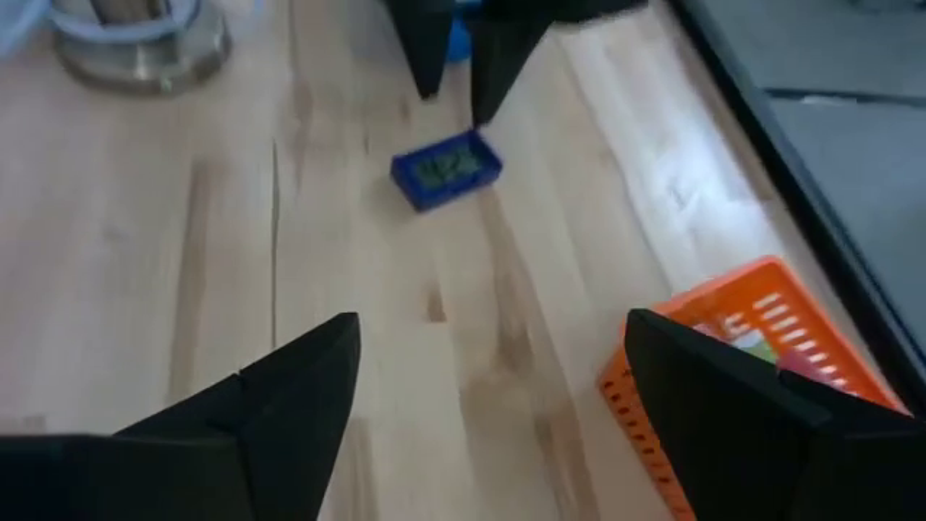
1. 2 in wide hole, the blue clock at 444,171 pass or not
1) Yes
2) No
1
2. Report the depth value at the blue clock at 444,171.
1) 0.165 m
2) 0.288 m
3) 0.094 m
2
